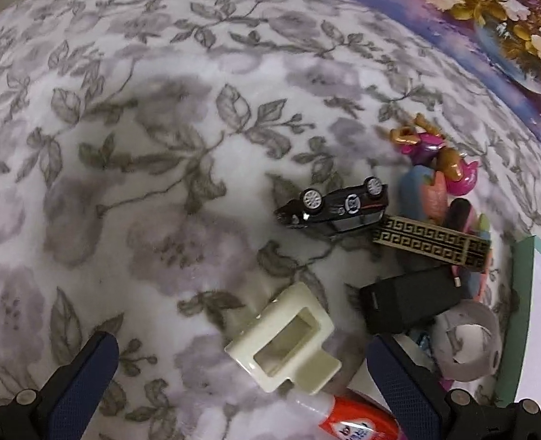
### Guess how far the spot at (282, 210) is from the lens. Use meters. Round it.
0.16 m.

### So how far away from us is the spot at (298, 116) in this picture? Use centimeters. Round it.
23 cm.

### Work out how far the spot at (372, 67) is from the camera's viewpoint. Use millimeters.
268 mm.

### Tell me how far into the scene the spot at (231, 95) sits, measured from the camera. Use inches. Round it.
9 in.

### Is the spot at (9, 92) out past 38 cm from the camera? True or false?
False.

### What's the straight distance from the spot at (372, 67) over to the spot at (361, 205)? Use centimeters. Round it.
19 cm.

